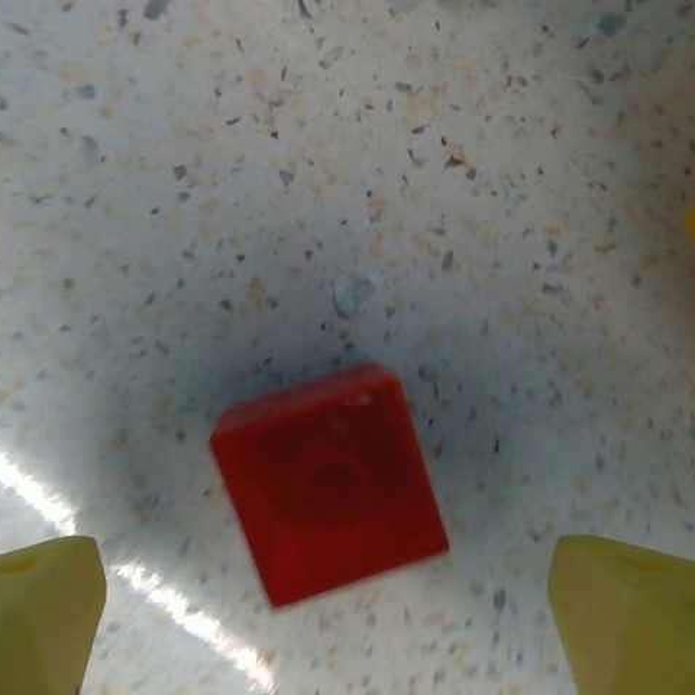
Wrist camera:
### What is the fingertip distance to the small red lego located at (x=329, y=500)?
1.1 cm

